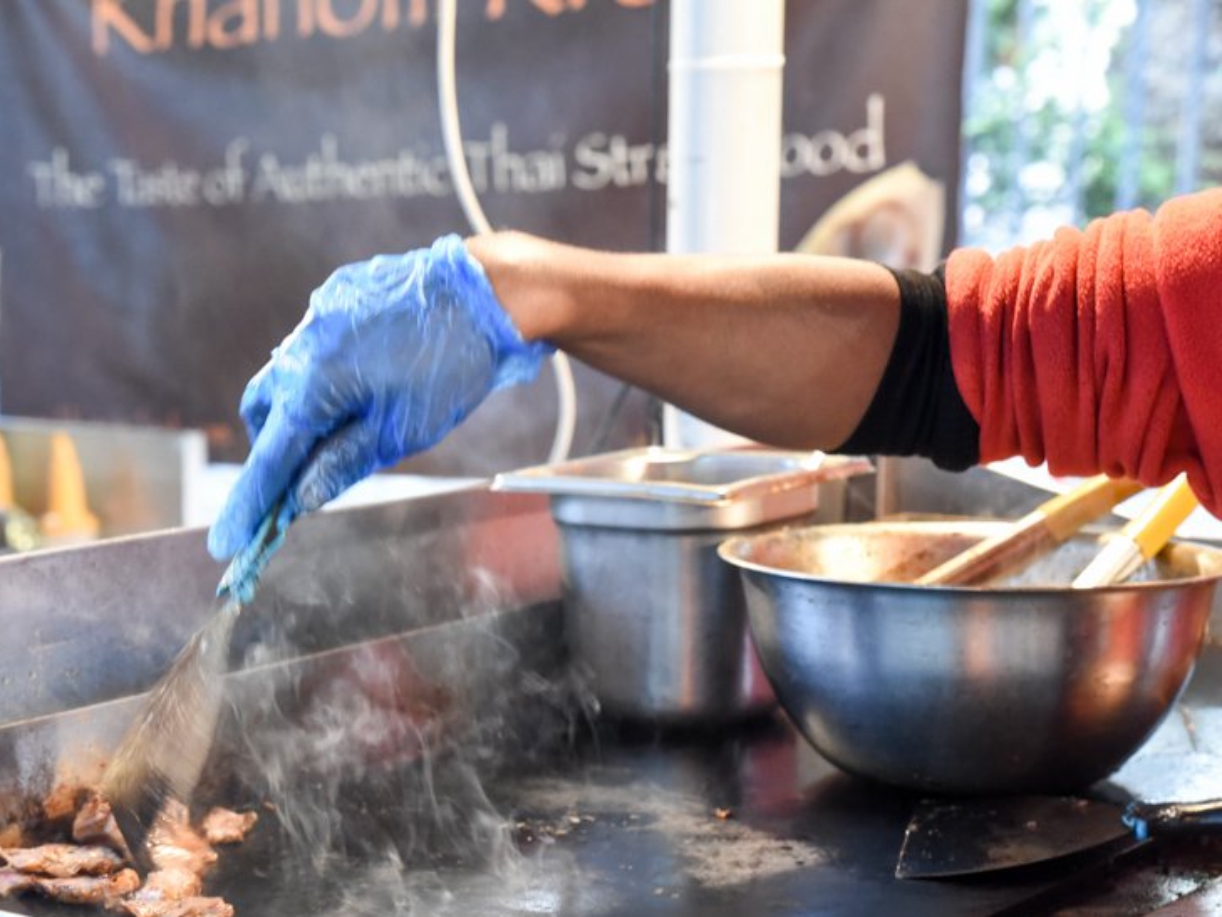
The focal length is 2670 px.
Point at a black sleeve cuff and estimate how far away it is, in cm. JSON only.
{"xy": [919, 386], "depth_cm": 136.0}
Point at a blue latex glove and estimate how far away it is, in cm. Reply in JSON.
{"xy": [369, 381], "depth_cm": 127.1}
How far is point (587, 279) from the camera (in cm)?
131.0
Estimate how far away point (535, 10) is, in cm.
242.0
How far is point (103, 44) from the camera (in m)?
2.79
